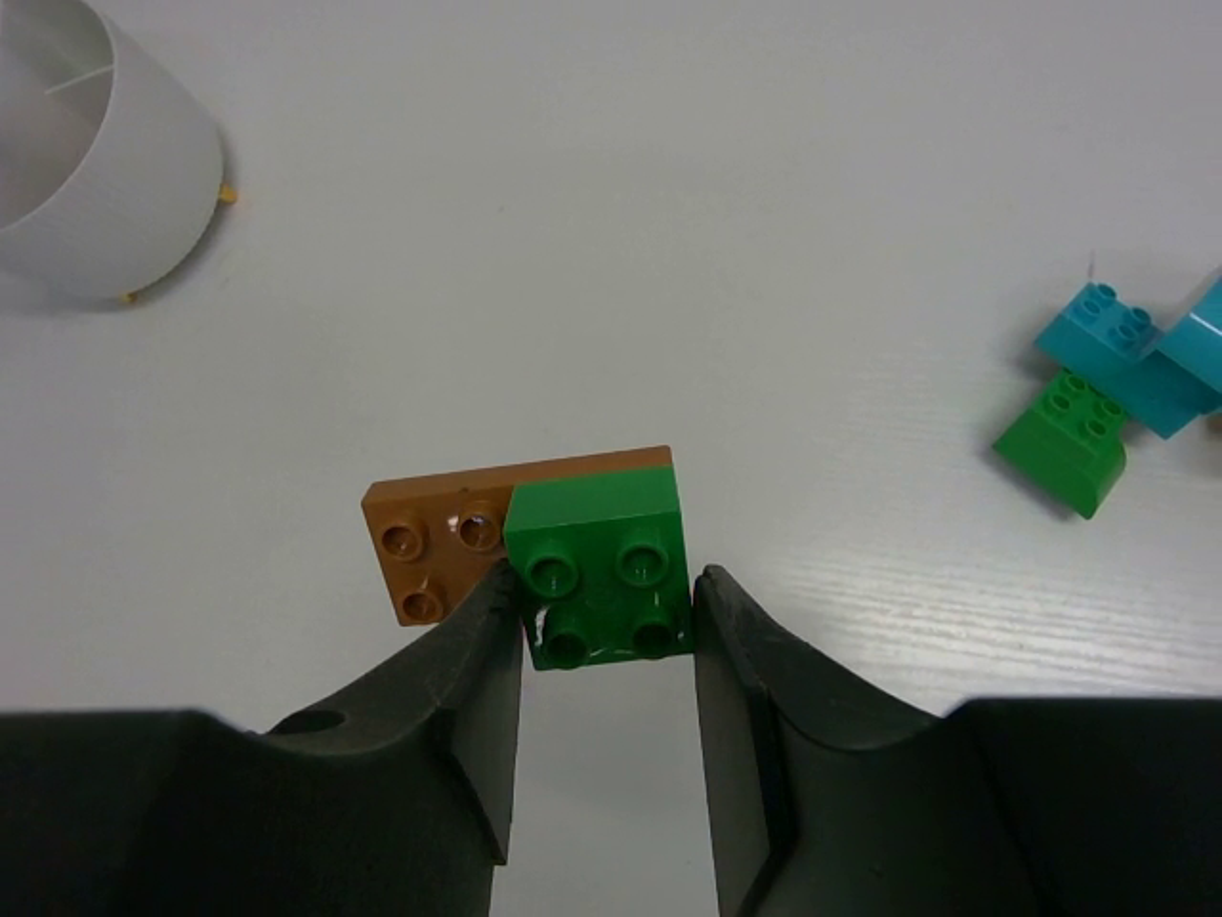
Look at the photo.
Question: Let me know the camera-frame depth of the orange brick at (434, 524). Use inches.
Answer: 5.8in or so.

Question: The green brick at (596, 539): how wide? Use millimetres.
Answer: Looks like 29mm.

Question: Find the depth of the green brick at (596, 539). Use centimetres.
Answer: Around 13.1cm.

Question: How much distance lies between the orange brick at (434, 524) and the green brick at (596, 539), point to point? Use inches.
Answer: They're about 1.4in apart.

